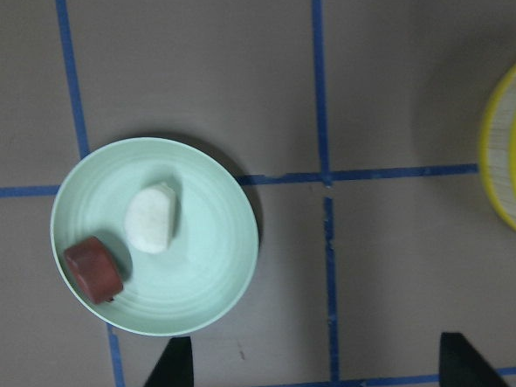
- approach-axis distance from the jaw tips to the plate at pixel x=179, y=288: 26.7 cm
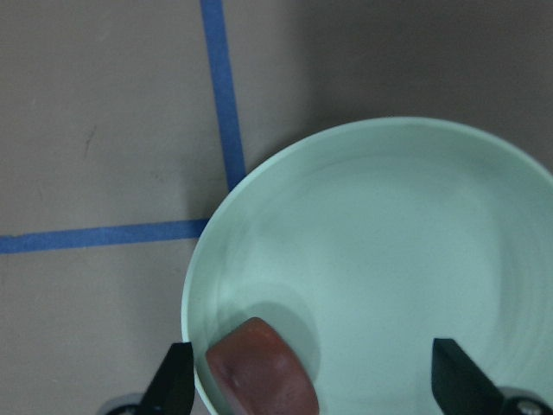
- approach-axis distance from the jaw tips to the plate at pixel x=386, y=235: 4.9 cm
